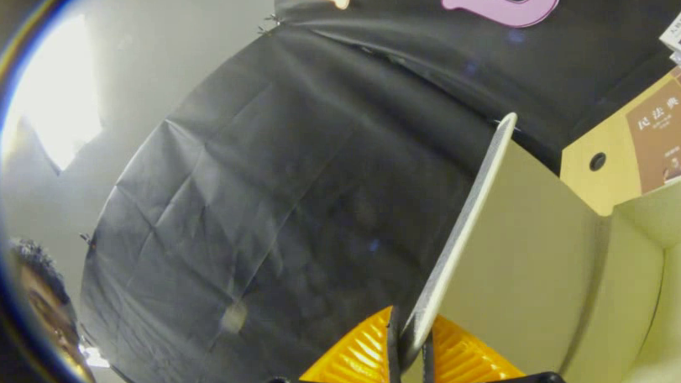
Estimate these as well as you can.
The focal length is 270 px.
Find the real distance, not the image one, between the spot at (353, 340) and the spot at (254, 170). No need to be exact. Tell me briefly.
=> The distance is about 93 cm.
Find the real distance, not the image one, between the spot at (318, 194) and the spot at (187, 191). No need to be exact. Tell me briefly.
=> The distance is about 57 cm.
Find the real distance, not the image one, between the spot at (364, 251) and the spot at (348, 170). No need to be exact. Tell me briefly.
=> The distance is about 30 cm.
